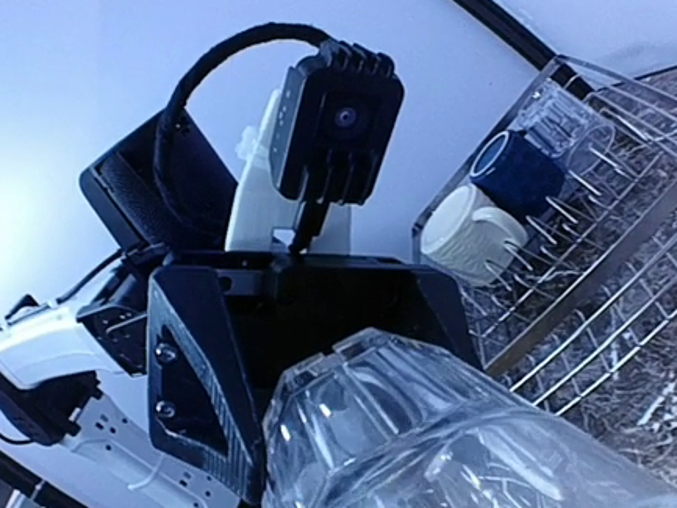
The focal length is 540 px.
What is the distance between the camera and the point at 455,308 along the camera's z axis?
0.623 feet

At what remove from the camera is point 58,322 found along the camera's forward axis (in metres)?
0.34

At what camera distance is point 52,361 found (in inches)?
14.95

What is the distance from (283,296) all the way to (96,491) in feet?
2.46

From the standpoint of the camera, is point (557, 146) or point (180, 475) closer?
point (180, 475)

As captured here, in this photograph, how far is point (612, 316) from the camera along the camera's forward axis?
0.42 m

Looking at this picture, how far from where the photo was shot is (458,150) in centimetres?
78.2

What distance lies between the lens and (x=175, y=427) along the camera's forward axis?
0.534 feet

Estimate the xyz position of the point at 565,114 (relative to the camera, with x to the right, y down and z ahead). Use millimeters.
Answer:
(251, -158, 549)

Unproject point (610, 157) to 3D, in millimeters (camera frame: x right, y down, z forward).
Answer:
(322, -119, 575)

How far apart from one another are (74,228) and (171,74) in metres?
0.26

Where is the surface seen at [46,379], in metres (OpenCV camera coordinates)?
(-0.253, 0.104, 0.408)

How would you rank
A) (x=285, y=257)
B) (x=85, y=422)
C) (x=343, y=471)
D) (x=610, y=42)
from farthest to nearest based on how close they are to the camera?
(x=610, y=42) > (x=85, y=422) > (x=285, y=257) > (x=343, y=471)

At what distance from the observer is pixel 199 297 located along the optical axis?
0.518 feet

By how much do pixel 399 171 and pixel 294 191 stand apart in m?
0.61

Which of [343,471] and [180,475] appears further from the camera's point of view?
[180,475]

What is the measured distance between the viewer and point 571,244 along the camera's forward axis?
0.55 meters

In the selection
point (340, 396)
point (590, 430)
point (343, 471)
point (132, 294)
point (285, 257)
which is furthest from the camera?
point (590, 430)

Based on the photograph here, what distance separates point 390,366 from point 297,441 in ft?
0.09

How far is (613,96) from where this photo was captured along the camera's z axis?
0.66 metres

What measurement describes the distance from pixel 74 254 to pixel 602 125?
711 mm

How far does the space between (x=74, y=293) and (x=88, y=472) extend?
48.3 cm

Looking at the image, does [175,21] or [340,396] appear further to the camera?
[175,21]
